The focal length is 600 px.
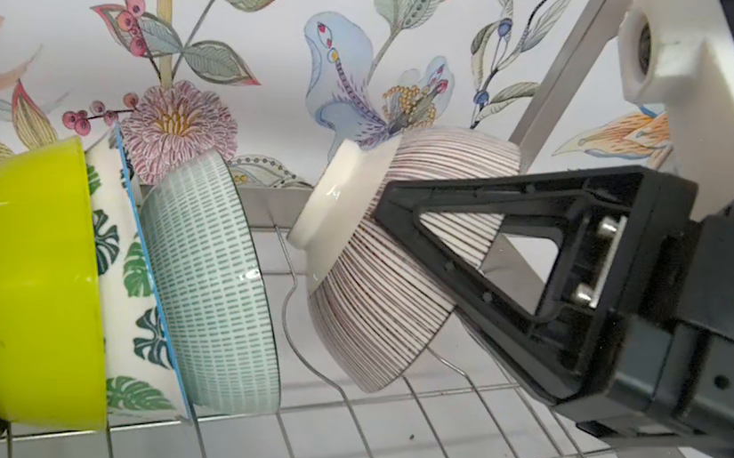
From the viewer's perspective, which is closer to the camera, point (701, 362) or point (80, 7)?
point (701, 362)

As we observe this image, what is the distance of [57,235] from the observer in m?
0.184

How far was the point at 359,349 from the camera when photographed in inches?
8.84

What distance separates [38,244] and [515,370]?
0.159 metres

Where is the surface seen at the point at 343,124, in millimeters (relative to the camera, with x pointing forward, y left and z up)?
(486, 22, 79)

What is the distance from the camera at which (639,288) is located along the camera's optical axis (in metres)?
0.182

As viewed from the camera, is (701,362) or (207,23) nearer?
(701,362)

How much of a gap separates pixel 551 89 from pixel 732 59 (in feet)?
0.555

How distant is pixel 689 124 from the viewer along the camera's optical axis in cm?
22.0

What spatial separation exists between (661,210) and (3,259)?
0.657 ft

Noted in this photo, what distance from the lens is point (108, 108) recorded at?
1.285 ft

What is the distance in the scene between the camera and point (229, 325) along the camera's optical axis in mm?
215

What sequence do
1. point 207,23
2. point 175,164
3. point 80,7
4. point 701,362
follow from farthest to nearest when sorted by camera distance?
point 175,164 → point 207,23 → point 80,7 → point 701,362

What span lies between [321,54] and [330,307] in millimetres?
258

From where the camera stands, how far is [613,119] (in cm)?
58.7

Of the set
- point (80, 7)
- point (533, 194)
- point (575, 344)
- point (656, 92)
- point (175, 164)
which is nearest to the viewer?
point (575, 344)

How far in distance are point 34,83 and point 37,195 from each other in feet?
0.712

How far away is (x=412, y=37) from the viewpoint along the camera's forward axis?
0.461 meters

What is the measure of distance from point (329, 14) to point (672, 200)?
292 mm

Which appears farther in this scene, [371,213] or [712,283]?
[371,213]

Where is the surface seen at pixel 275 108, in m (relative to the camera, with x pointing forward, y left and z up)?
(0.450, 0.072, 0.087)

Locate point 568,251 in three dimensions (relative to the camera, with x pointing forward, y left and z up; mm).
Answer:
(201, -59, -6)

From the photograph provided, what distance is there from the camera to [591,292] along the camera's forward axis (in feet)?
0.631
